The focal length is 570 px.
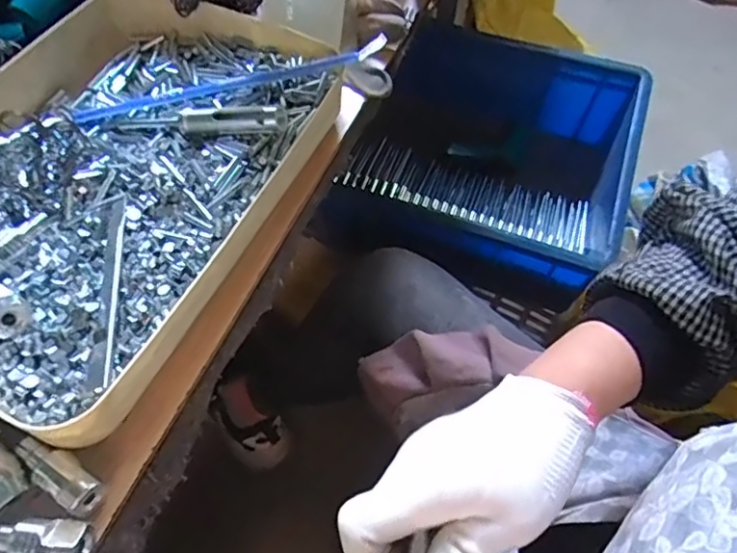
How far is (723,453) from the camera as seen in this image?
0.24 metres

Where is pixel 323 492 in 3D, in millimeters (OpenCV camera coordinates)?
(-68, 325, 855)

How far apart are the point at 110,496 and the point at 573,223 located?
649mm

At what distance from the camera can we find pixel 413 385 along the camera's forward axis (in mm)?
503

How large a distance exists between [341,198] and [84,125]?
13.16 inches

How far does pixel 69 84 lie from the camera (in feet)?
1.50

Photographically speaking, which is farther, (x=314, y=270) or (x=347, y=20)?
(x=314, y=270)

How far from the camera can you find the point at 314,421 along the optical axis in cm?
86.1

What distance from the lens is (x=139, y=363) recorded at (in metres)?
0.30

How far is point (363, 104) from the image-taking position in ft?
1.51

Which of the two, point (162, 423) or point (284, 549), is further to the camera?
point (284, 549)

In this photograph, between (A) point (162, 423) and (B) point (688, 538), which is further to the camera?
(A) point (162, 423)

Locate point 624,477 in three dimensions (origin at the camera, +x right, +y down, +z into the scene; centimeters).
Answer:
(19.2, 15.0, 42.6)

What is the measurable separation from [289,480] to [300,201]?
578mm

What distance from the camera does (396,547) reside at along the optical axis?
0.27 meters

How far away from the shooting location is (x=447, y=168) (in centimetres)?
80.2

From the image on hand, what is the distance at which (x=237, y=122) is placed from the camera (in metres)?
0.39

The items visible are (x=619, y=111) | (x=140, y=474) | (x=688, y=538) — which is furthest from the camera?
(x=619, y=111)

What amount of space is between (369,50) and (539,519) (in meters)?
0.31

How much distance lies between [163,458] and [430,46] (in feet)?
2.21

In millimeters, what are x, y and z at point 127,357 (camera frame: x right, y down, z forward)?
(-127, 43, 299)

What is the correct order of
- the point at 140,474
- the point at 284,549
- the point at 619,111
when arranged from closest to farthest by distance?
the point at 140,474 → the point at 619,111 → the point at 284,549

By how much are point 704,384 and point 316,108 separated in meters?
0.30
